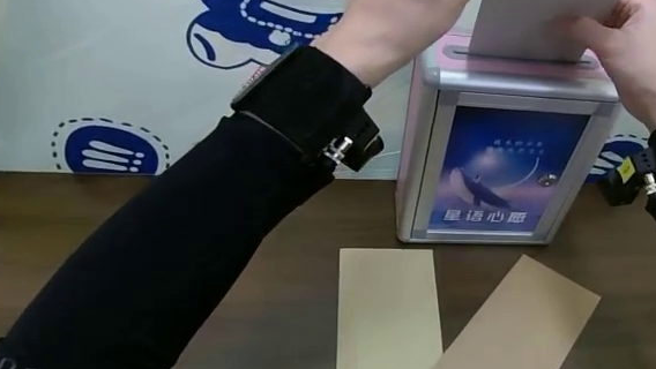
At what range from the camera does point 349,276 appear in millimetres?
627

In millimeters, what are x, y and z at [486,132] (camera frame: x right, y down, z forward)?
(154, -58, 515)

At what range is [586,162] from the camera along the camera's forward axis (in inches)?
20.99

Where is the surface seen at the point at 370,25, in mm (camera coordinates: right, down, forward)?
(24, -96, 299)

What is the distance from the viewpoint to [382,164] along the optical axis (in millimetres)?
737

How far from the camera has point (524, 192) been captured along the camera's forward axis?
1.905 ft

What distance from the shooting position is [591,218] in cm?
64.9

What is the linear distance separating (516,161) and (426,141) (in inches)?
3.99

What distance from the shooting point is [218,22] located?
57.4 cm

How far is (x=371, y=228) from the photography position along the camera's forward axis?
69.1cm

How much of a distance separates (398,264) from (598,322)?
0.25m

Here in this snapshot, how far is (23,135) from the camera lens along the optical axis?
0.73 metres

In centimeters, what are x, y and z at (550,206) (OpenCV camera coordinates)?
(25.8, 2.8, 59.5)

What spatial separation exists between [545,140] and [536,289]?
0.652 ft

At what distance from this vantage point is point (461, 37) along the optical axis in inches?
19.77
